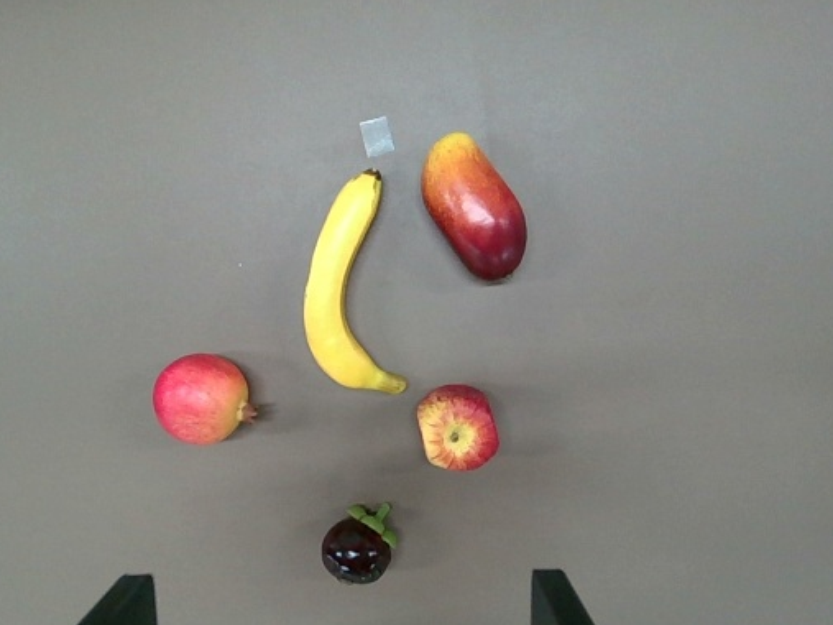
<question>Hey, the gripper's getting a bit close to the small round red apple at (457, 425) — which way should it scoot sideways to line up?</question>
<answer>Right</answer>
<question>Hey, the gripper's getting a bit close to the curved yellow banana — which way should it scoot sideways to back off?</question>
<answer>Right</answer>
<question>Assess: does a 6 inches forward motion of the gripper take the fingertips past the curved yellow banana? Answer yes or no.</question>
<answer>No</answer>
